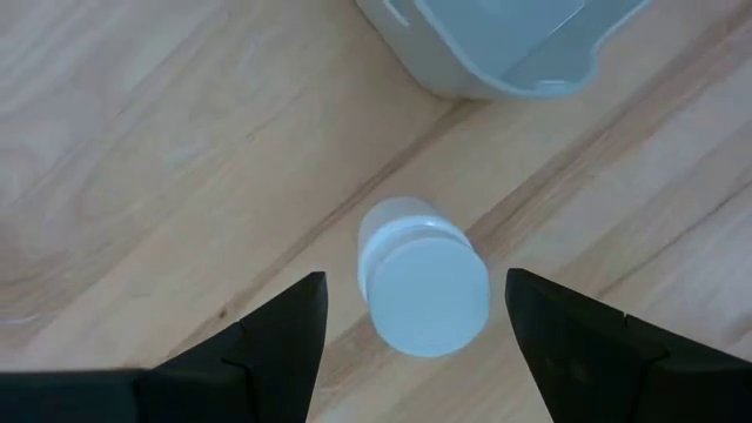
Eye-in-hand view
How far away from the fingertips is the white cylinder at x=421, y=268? 0.6 cm
